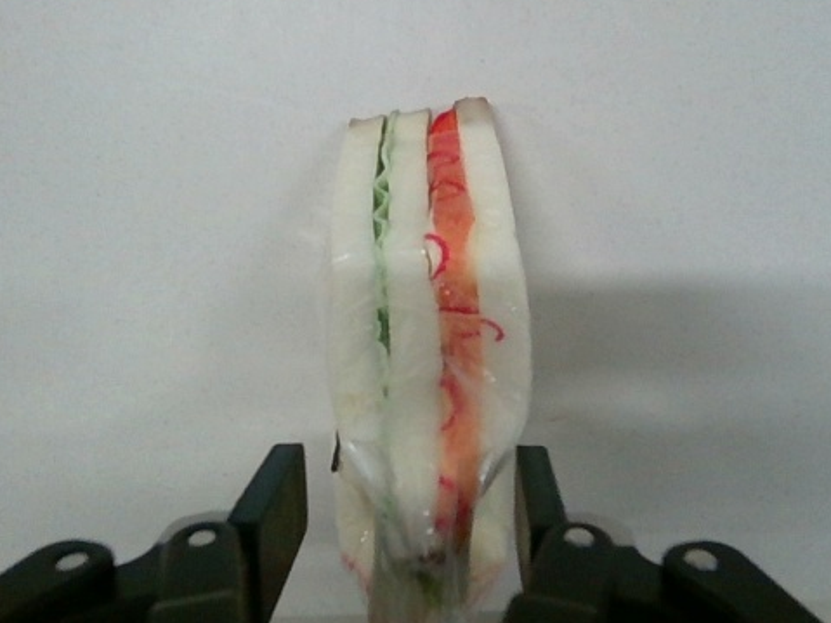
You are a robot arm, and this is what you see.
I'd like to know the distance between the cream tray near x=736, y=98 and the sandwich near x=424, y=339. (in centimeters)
13.9
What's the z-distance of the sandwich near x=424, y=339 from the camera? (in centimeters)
15.5
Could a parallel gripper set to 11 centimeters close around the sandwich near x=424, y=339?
Yes
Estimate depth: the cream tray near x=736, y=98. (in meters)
0.221
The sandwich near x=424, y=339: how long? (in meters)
0.142
